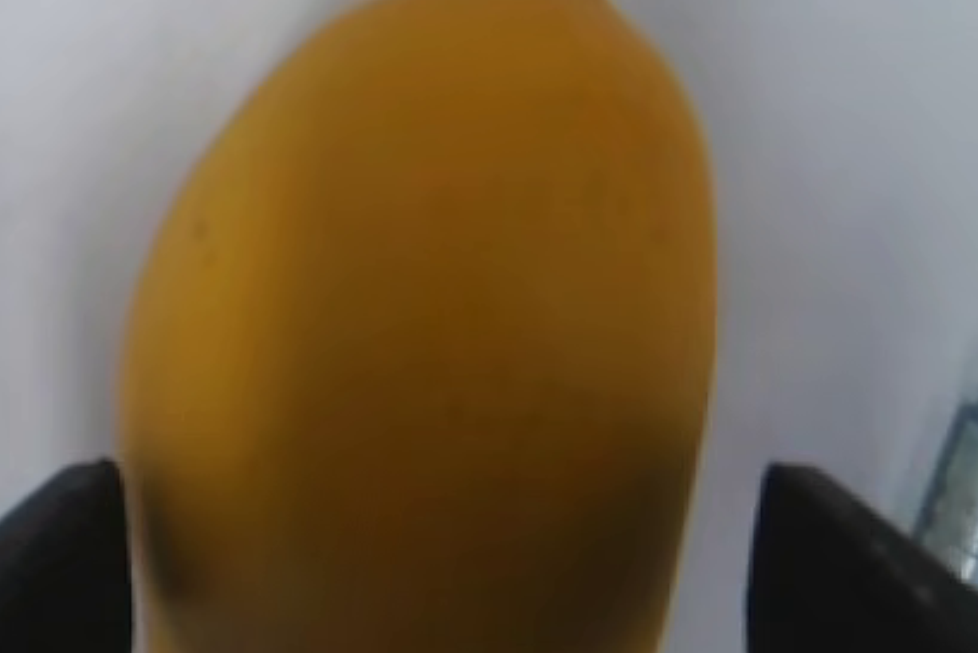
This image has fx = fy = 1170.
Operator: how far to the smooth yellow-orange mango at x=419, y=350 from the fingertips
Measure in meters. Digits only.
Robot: 0.03
